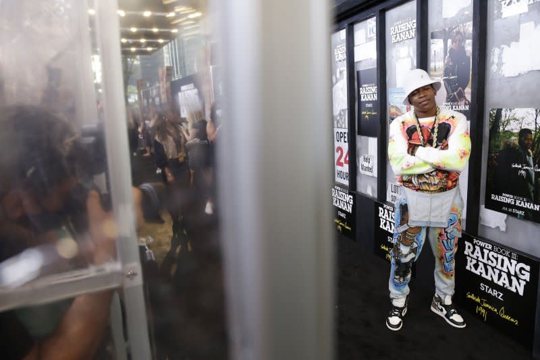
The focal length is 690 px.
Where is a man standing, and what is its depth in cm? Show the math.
Pixel: (426, 194)
Opposite edges: (400, 327), (426, 73)
Size in pixels = √((426 - 400)² + (327 - 73)²) = 255 px
Actual size ≈ 173.0 cm
Depth = focal length × actual size / size in pixels = 690 × 173.0 / 255 = 468.1 cm
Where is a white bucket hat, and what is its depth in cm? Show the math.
Pixel: (418, 82)
Opposite edges: (405, 88), (430, 77)
Size in pixels = √((430 - 405)² + (88 - 77)²) = 27 px
Actual size ≈ 18.7 cm
Depth = focal length × actual size / size in pixels = 690 × 18.7 / 27 = 477.9 cm
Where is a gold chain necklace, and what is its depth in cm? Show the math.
Pixel: (433, 127)
Opposite edges: (424, 145), (437, 106)
Size in pixels = √((437 - 424)² + (145 - 106)²) = 41 px
Actual size ≈ 26.9 cm
Depth = focal length × actual size / size in pixels = 690 × 26.9 / 41 = 452.7 cm
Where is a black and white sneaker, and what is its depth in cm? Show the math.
Pixel: (447, 311)
Opposite edges: (433, 296), (463, 327)
Size in pixels = √((463 - 433)² + (327 - 296)²) = 43 px
Actual size ≈ 30.2 cm
Depth = focal length × actual size / size in pixels = 690 × 30.2 / 43 = 484.6 cm
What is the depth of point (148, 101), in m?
2.291
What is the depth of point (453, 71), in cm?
510.6
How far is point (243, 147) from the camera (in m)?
2.076
